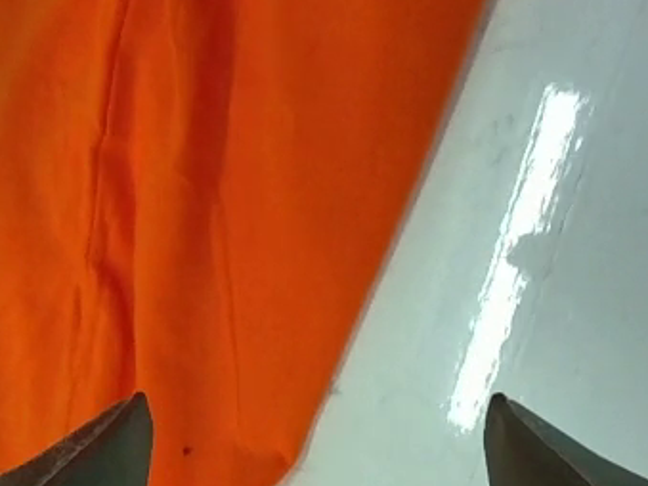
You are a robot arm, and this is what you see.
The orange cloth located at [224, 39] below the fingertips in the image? No
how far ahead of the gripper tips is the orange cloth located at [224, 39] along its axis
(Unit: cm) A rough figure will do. About 13 cm
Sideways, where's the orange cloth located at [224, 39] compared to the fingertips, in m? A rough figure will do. Left: 0.03 m
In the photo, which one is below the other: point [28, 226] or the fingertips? The fingertips
